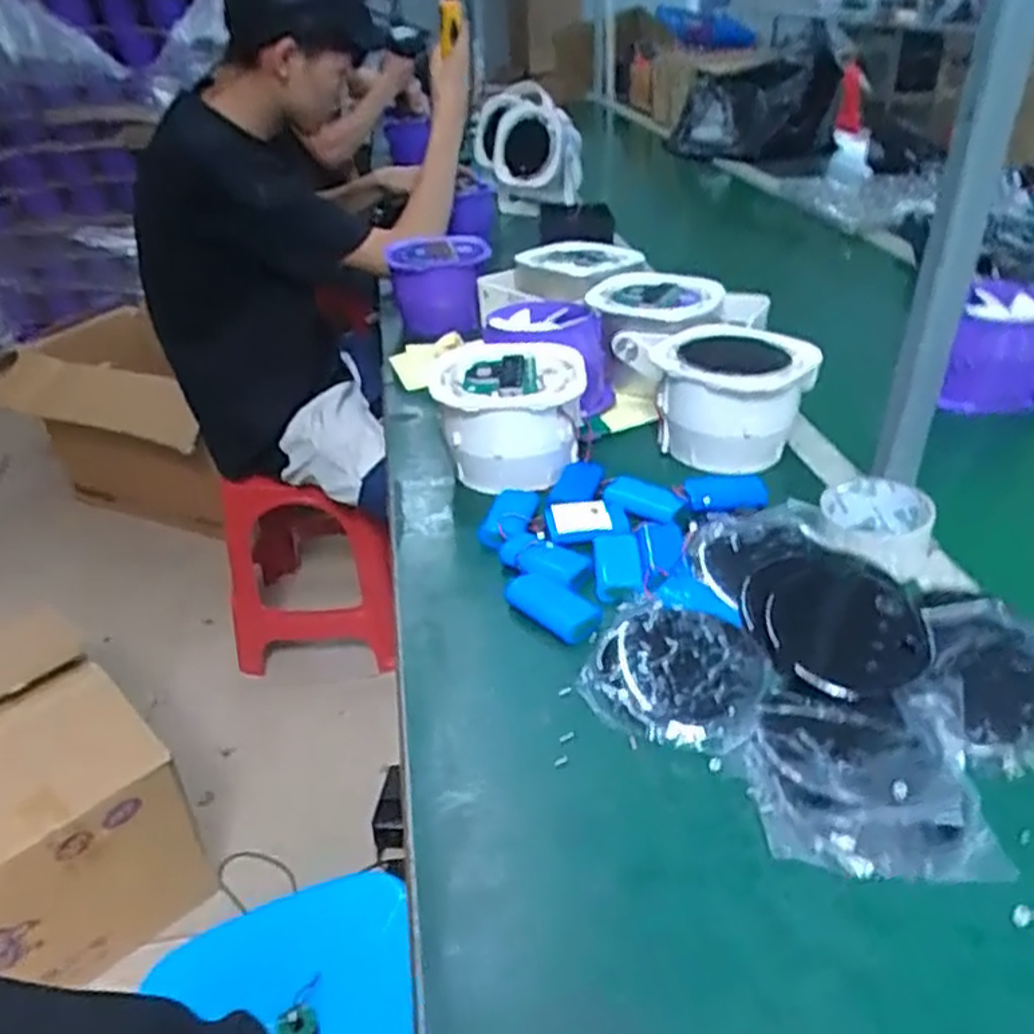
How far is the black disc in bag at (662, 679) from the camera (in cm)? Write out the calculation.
Edges: (592, 652), (761, 708)
Actual span ~ 11.5 cm
Span in pixels = sqrt((761 - 592)**2 + (708 - 652)**2) = 178 px
Focal length ~ 850 px
Distance from the camera = focal length * actual span / span in pixels = 850 * 11.5 / 178 = 54.9 cm
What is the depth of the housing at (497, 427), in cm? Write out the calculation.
Edges: (427, 387), (586, 387)
Actual span ~ 14.9 cm
Span in pixels = 586 - 427 = 159 px
Distance from the camera = focal length * actual span / span in pixels = 850 * 14.9 / 159 = 79.7 cm
